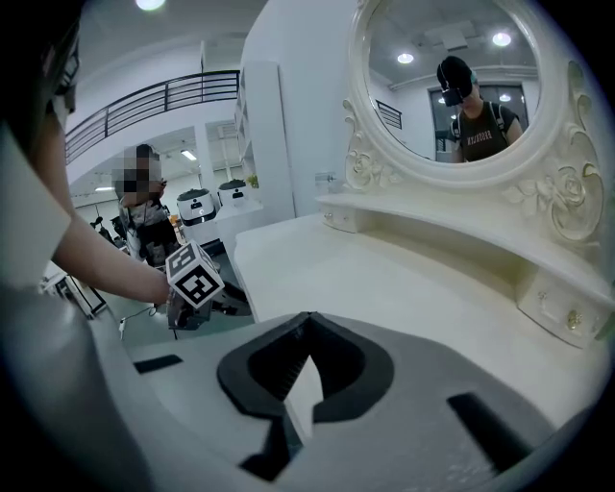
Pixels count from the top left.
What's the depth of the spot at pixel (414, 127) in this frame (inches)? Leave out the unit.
10.2
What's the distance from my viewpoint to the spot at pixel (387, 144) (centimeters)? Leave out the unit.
30.9
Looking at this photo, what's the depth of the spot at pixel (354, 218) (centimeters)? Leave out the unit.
37.9
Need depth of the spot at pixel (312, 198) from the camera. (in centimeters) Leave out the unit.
84.0
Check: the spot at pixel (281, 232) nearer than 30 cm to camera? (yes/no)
no
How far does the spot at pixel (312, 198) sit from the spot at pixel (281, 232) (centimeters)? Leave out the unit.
43.6
